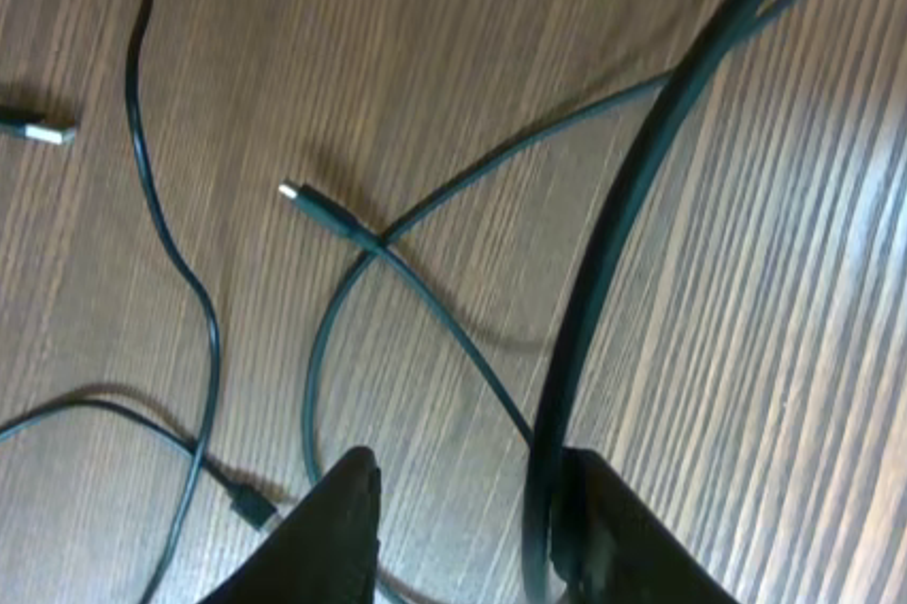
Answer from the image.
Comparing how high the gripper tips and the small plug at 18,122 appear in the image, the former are lower.
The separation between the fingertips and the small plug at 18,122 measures 239 mm.
